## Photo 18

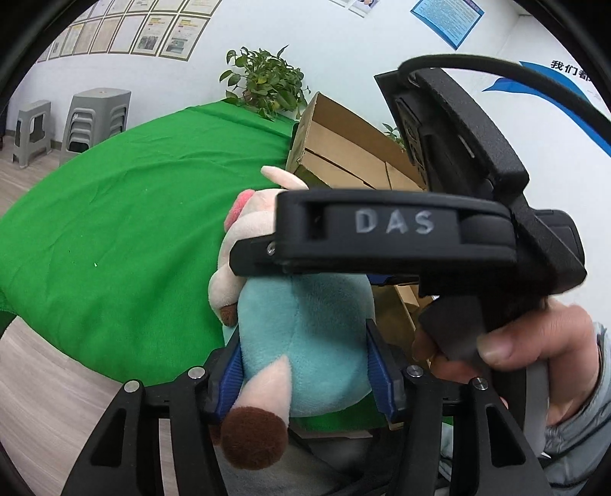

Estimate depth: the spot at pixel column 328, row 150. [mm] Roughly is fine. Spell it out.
five hundred seventeen millimetres

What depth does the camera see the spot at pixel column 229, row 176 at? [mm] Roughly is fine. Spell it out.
three hundred twenty-three millimetres

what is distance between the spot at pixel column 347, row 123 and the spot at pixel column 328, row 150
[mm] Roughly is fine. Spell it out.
one hundred forty-four millimetres

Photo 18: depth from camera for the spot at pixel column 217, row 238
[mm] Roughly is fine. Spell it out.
two hundred thirty-seven millimetres

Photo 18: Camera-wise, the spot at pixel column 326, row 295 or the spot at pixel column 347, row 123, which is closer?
the spot at pixel column 326, row 295

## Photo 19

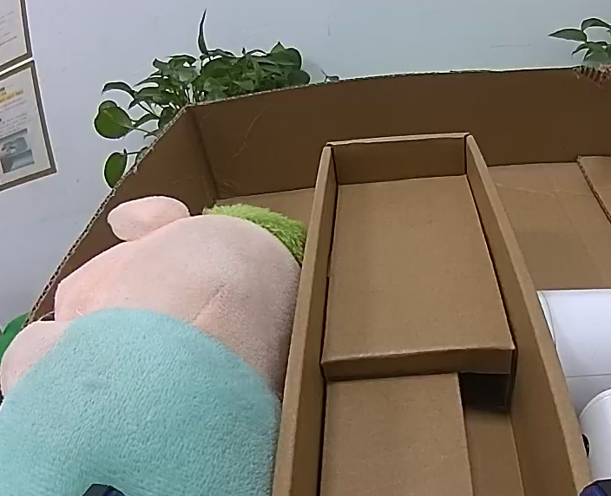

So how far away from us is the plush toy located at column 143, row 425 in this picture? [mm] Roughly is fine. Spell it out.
one hundred nineteen millimetres

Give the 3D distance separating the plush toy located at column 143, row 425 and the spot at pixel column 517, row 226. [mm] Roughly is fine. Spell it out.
two hundred fifty millimetres

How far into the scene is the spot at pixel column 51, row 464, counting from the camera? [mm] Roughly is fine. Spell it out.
one hundred nine millimetres

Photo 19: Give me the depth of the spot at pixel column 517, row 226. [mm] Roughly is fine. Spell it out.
two hundred ninety-eight millimetres

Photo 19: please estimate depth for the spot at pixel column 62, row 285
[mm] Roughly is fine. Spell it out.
one hundred ninety-one millimetres

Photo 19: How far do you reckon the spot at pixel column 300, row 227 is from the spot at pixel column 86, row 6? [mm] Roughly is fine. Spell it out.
one thousand two hundred sixty-one millimetres

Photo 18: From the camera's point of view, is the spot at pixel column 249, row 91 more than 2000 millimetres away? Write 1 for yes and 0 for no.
0

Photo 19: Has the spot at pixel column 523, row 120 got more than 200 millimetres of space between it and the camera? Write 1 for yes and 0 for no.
1

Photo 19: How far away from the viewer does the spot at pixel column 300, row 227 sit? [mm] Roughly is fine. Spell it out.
two hundred twenty-eight millimetres

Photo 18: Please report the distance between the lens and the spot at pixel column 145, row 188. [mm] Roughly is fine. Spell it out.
two hundred twenty-four millimetres

